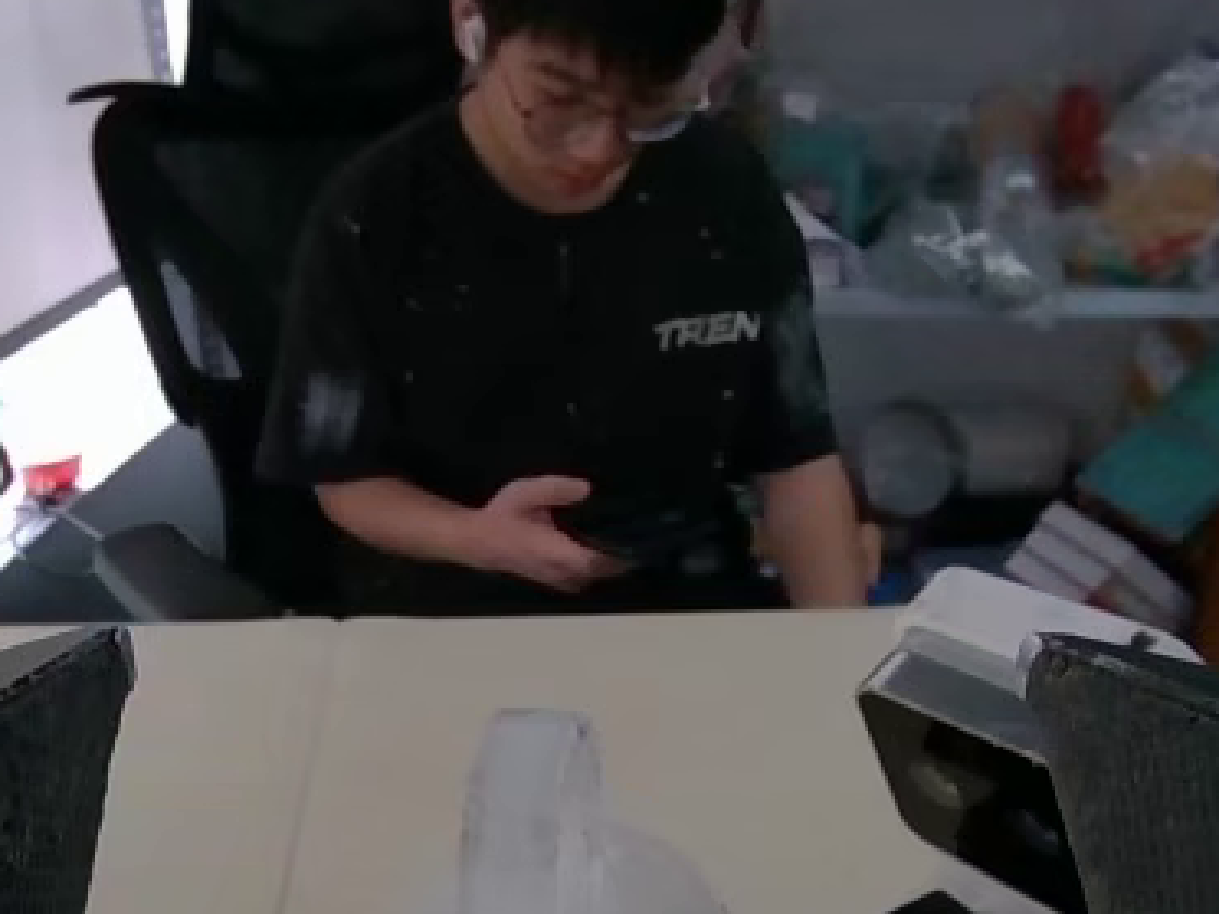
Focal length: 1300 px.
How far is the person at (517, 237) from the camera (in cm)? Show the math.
Physical span ≈ 40.1 cm
Edge pixels: (294, 285), (775, 183)
Span in the image = √((775 - 294)² + (285 - 183)²) = 492 px
Depth = focal length · physical span / span in the image = 1300 · 40.1 / 492 = 106.0 cm
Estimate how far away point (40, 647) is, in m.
0.092
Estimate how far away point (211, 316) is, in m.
1.215
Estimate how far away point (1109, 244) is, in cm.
150.4
